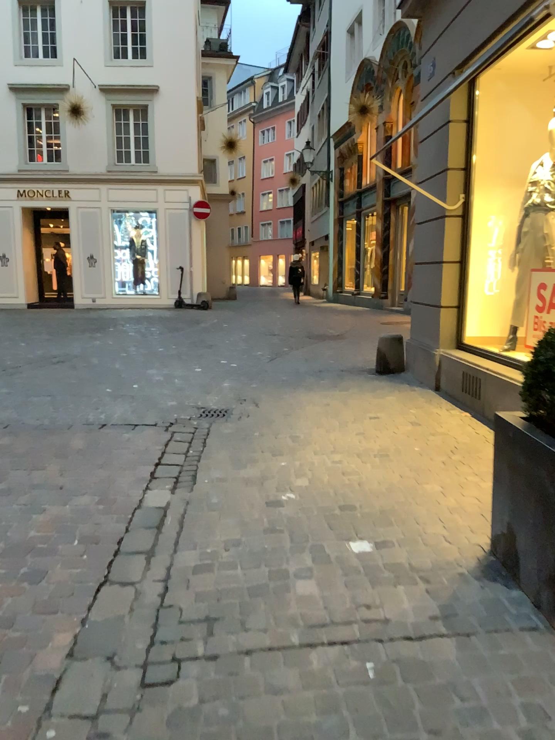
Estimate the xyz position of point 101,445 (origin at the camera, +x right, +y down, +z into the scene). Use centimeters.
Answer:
(-118, 56, 413)

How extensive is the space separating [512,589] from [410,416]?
2500mm

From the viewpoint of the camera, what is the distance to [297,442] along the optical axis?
416 centimetres

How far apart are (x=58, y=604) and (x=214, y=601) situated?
0.57 meters

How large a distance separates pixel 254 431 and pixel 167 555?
188 cm

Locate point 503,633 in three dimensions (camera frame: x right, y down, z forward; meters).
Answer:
(0.74, 0.88, 2.01)

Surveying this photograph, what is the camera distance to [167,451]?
403 centimetres

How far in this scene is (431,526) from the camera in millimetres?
2809

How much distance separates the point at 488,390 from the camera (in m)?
4.78

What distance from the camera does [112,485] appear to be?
11.2 ft

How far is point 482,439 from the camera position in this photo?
13.6 ft

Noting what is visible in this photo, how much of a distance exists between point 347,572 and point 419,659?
0.56 meters

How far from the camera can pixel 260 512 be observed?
3.04 m

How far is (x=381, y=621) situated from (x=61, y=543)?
145cm

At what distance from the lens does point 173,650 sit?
199 centimetres

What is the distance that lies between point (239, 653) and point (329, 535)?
89 cm

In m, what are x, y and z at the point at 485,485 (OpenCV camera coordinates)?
(1.12, 0.66, 3.30)

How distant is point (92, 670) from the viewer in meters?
1.89
